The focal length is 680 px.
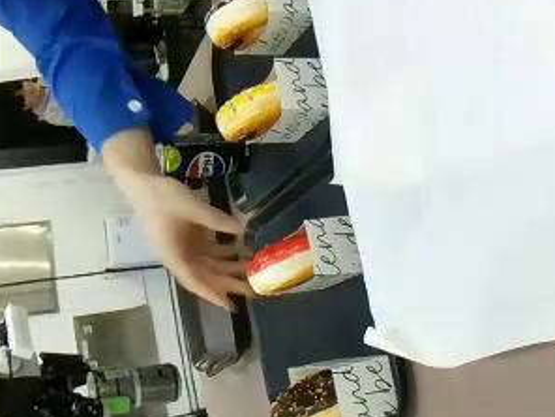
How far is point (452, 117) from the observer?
17.55 inches

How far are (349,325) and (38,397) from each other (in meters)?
0.392

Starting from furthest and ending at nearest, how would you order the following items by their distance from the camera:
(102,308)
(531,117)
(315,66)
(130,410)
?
(102,308), (130,410), (315,66), (531,117)

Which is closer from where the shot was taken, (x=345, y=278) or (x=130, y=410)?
(x=345, y=278)

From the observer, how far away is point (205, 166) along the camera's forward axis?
1008 millimetres

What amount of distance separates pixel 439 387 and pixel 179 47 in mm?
3365

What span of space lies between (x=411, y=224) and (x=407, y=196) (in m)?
0.021

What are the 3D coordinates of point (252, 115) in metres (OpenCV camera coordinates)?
(-0.025, -0.086, 0.628)

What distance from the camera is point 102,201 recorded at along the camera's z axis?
452.2 centimetres

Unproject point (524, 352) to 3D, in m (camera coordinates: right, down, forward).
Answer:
(0.159, 0.093, 0.412)

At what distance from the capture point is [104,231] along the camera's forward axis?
14.709 feet

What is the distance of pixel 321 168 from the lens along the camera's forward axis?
0.668m

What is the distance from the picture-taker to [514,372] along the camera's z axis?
16.69 inches

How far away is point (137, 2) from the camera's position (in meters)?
3.637

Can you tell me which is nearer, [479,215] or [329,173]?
[479,215]

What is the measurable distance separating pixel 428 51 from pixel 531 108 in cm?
10.7

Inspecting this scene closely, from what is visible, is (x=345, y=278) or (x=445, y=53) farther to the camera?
(x=345, y=278)

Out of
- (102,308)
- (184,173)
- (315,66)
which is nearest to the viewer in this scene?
(315,66)

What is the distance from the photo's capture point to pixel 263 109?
62.3 centimetres

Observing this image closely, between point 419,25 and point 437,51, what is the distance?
28 millimetres

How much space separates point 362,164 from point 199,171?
549 mm

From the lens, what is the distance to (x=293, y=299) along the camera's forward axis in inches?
29.98

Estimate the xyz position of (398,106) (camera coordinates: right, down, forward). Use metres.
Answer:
(0.086, -0.074, 0.481)
